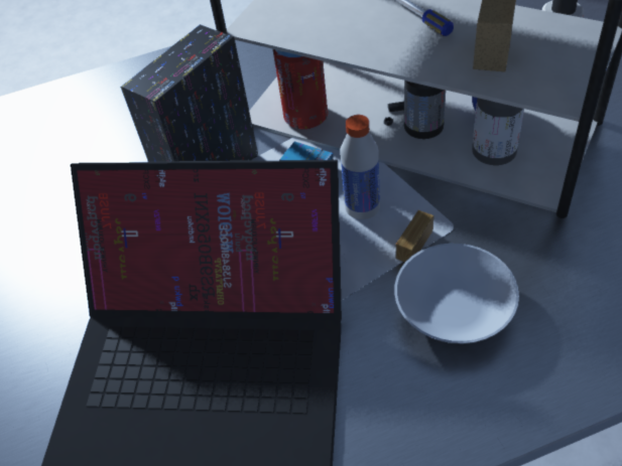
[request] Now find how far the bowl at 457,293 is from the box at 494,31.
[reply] around 13.0 in
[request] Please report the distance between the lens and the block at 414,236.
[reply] around 37.8 in
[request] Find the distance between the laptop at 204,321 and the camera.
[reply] around 36.6 in
